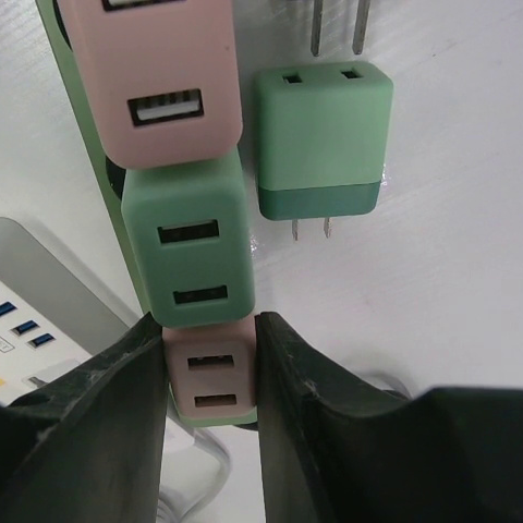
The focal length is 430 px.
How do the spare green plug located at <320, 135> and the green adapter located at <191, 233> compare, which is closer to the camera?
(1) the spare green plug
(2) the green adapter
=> 2
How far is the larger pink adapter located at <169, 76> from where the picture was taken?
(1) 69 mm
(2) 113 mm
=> 1
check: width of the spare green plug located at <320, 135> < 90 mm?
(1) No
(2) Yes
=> 2
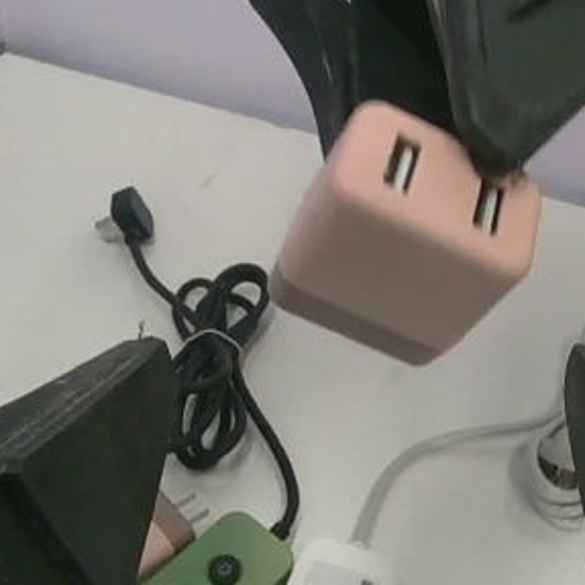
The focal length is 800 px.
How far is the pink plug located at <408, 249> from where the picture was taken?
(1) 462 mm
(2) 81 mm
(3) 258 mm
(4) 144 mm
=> 4
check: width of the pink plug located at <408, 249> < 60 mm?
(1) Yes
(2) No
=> 1
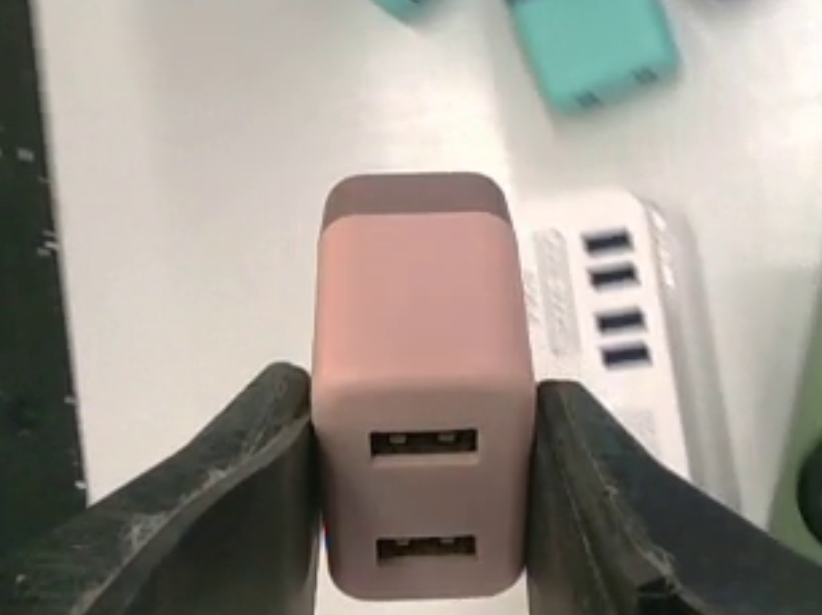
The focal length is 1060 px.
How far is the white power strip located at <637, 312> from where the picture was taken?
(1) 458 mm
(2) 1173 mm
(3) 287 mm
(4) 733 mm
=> 3
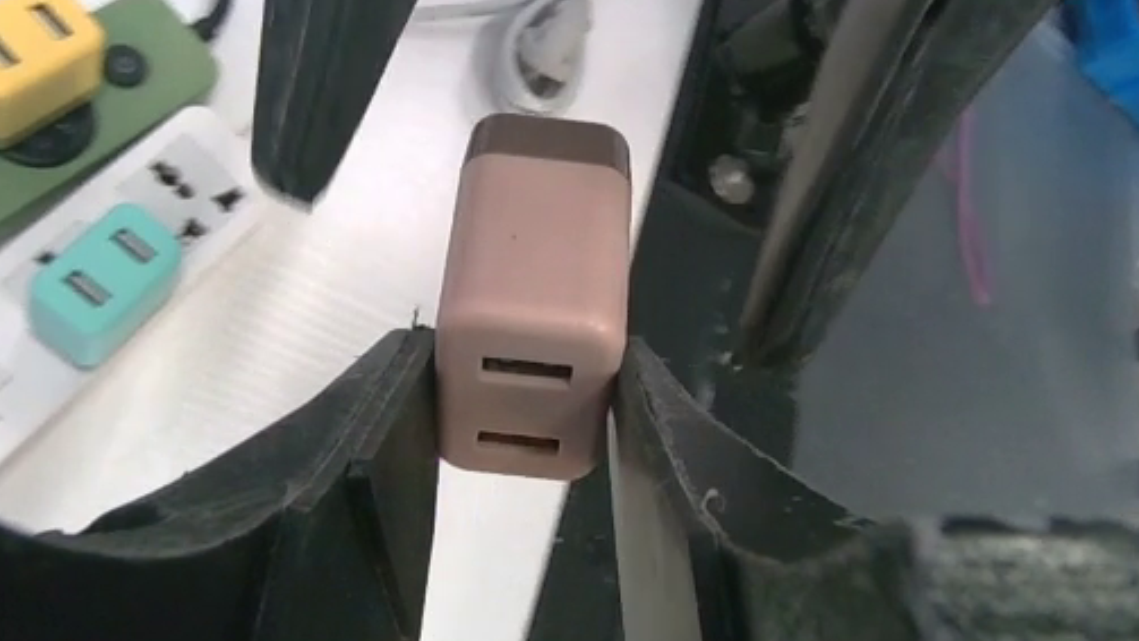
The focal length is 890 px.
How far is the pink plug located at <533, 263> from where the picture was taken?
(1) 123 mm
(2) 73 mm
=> 1
